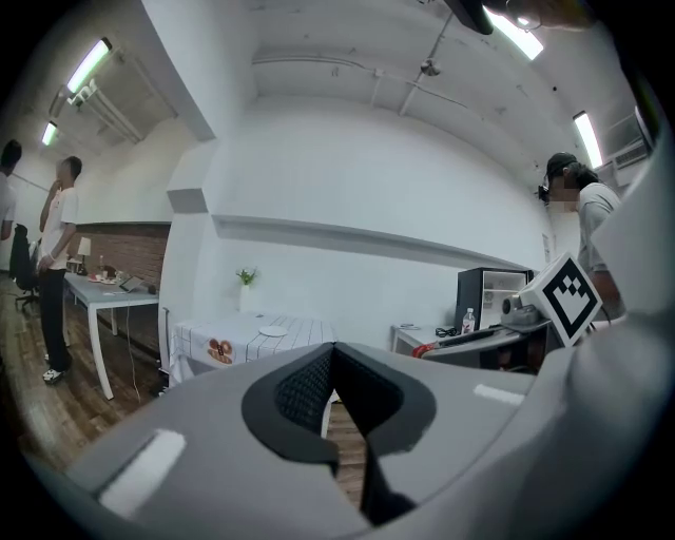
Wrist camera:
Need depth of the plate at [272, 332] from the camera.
Roughly 732 millimetres
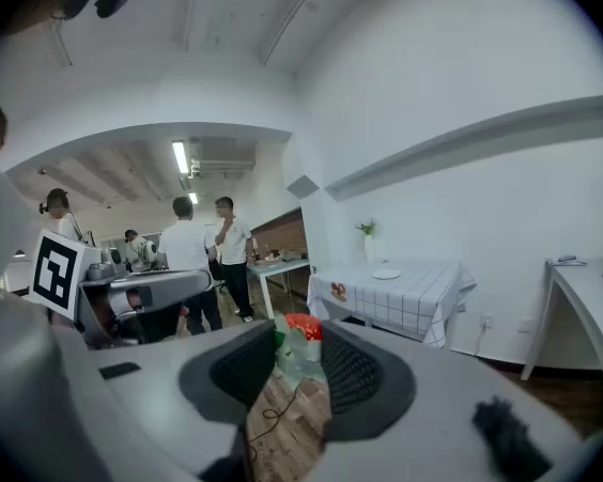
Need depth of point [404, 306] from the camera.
Roughly 530 millimetres
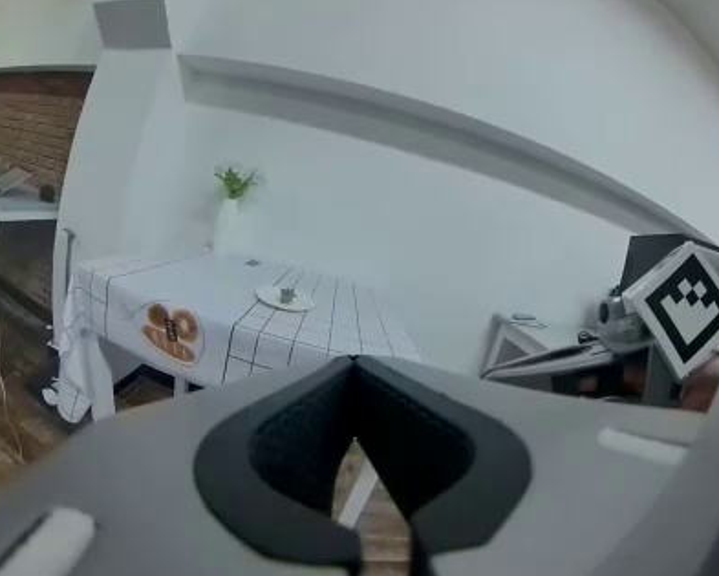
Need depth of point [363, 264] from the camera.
Roughly 1077 millimetres
